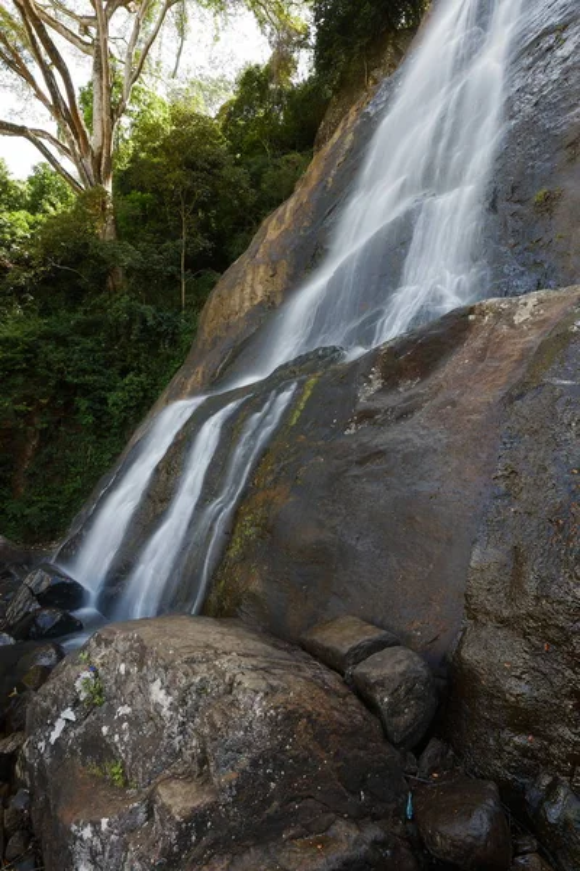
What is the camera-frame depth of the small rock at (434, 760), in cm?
281.2
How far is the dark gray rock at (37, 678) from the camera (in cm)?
464.3
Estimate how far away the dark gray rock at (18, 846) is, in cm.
302.1
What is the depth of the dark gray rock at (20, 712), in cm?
425.0
